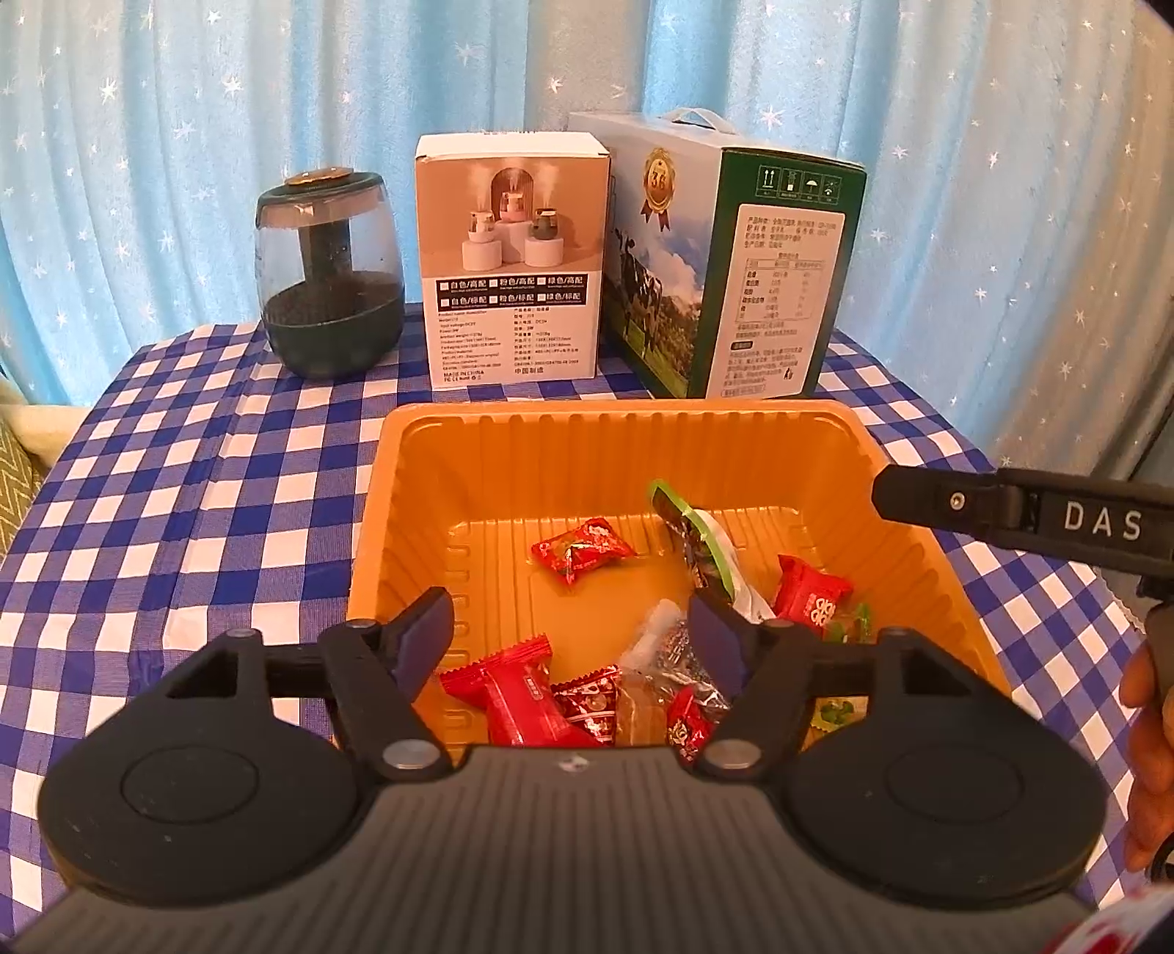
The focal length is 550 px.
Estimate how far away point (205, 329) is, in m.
0.490
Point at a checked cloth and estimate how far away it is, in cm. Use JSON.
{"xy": [202, 505], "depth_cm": 30.2}
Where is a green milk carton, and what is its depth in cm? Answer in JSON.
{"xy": [727, 249], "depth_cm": 31.0}
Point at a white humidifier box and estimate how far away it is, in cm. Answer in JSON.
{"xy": [544, 243], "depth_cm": 36.3}
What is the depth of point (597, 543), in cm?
28.3
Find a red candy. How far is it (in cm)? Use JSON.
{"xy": [577, 551], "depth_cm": 28.0}
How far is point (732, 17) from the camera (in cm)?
44.2
